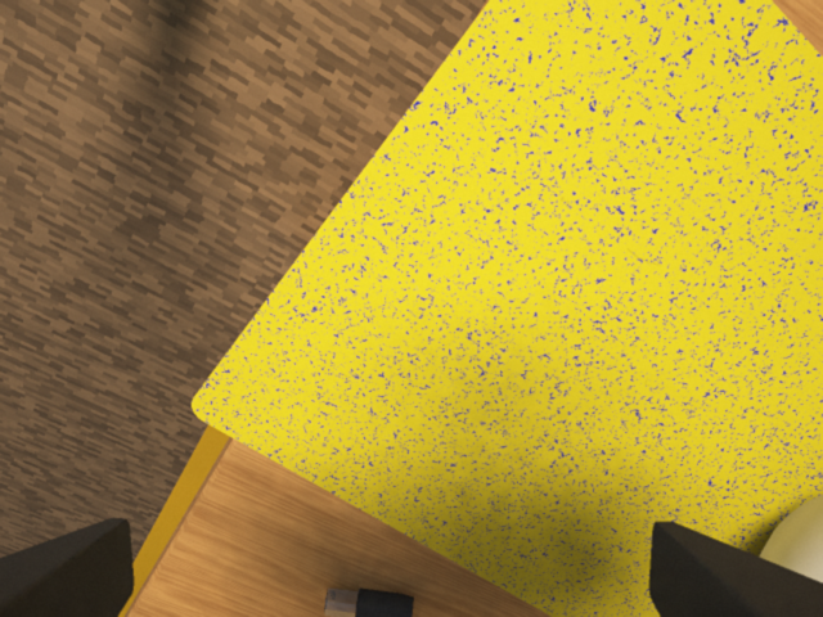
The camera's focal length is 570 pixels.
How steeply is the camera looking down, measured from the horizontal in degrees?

58

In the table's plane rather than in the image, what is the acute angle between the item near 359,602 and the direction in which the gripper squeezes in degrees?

6

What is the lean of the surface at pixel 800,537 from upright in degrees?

33

